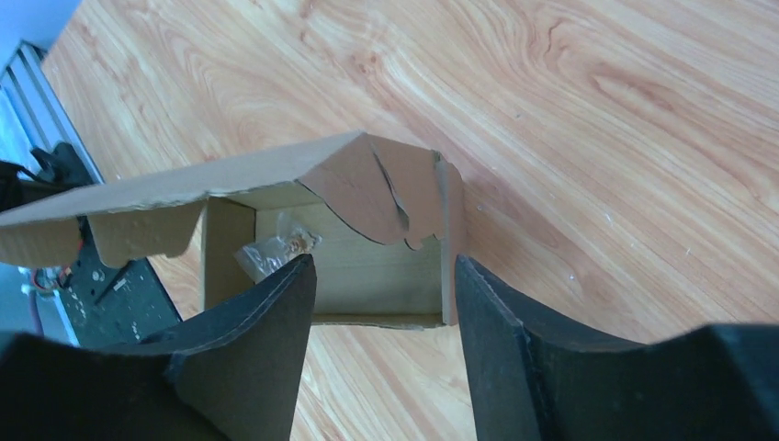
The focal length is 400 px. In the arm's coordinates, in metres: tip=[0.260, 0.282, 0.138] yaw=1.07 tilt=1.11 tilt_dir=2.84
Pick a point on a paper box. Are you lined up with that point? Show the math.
Paper box: pixel (367, 188)
Where the gripper would land, going straight down: (450, 278)
Offset right in the picture ≈ 0.009 m, ignoring height (the point only appears left of the landing spot because of the viewpoint)
Offset up in the picture ≈ 0.024 m
Picture right, in the arm's axes = (cos(yaw), sin(yaw)) = (cos(1.07), sin(1.07)) = (0.480, 0.877)
Picture up, in the arm's axes = (-sin(yaw), cos(yaw)) = (-0.877, 0.480)
Move = offset right * picture right + offset up * picture up = 0.009 * (0.480, 0.877) + 0.024 * (-0.877, 0.480) = (-0.017, 0.019) m
New position = tip + move = (0.260, 0.282) + (-0.017, 0.019) = (0.243, 0.301) m
Length of the move = sqrt((-0.017)^2 + 0.019^2) = 0.025 m
Lined up (within 0.02 m)? 0.025 >= 0.02, so no
